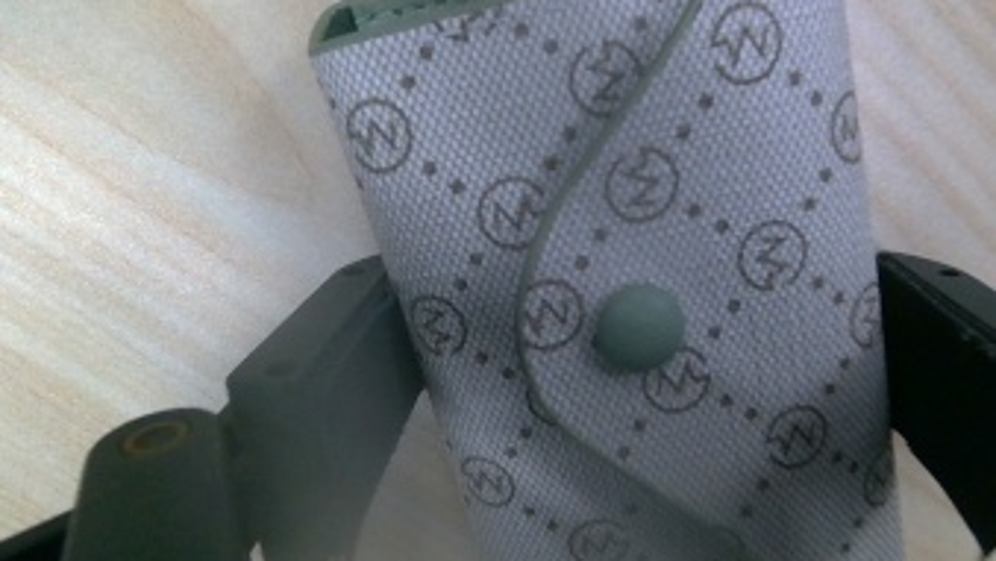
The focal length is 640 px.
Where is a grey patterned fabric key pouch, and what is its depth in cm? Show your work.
Location: (656, 280)
Edge pixels: (403, 303), (872, 243)
Apparent size = √((872 − 403)² + (303 − 243)²) = 473 px
Physical size ≈ 5.0 cm
Depth = focal length × physical size ÷ apparent size = 640 × 5.0 ÷ 473 = 6.8 cm
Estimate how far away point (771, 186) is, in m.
0.062
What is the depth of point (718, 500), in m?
0.071
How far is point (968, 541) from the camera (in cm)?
11.5
